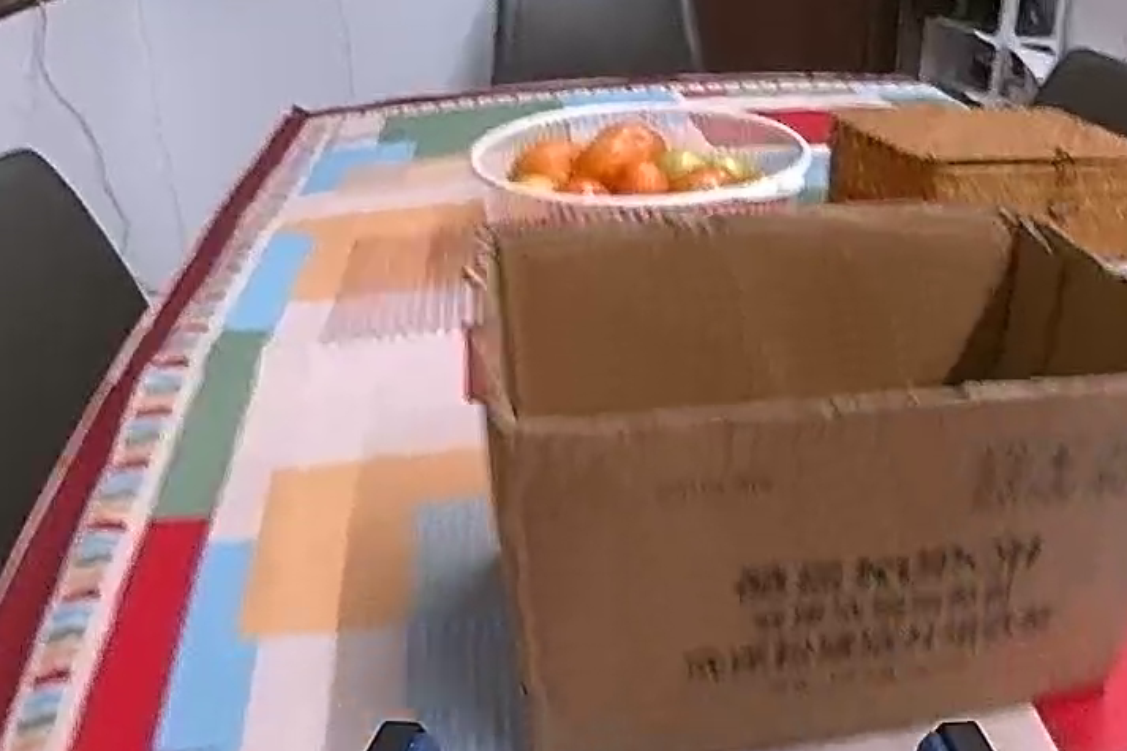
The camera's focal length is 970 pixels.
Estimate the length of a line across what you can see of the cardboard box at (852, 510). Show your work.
Actual size ≈ 20.3 cm
Edges: (830, 208), (868, 728)
Size in the image = sqrt((868 - 830)^2 + (728 - 208)^2) = 521 px
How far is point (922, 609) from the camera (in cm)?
30.9
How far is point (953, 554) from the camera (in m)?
0.295
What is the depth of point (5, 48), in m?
1.093
